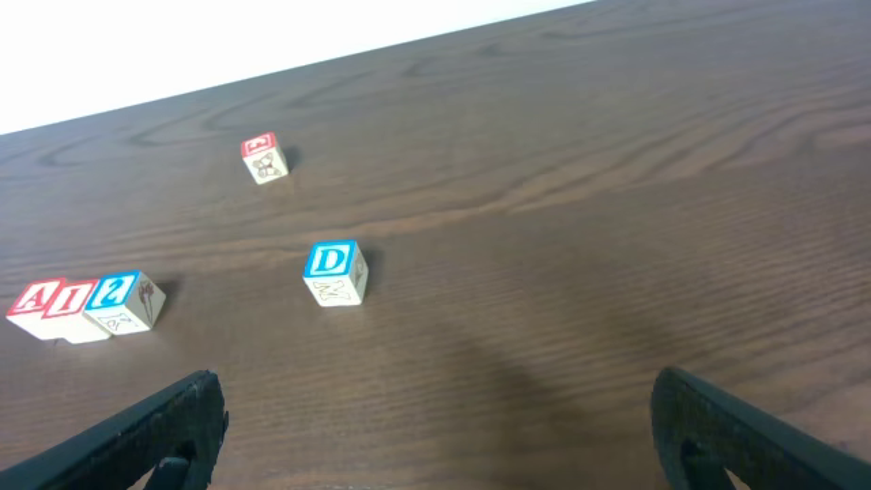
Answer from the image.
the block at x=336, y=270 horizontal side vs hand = left
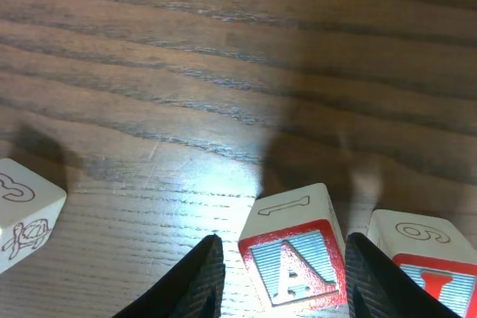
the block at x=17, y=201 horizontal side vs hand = left
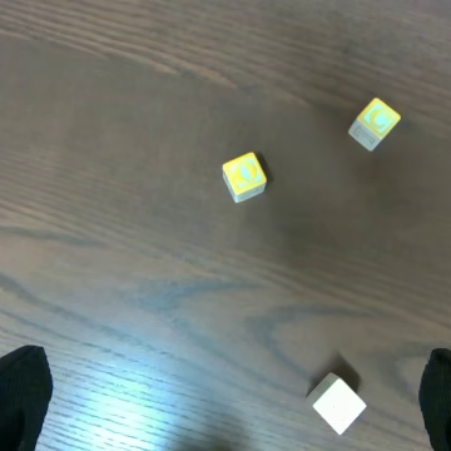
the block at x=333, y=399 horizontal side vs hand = right
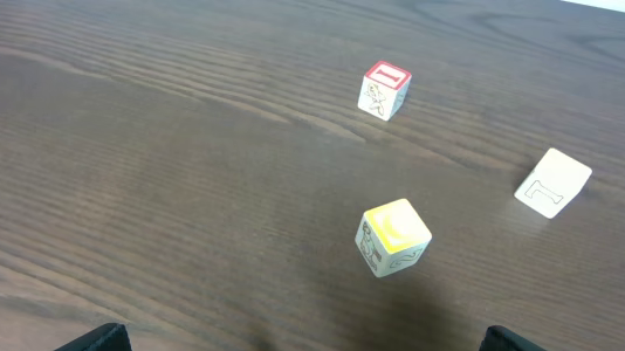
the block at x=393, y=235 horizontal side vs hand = right
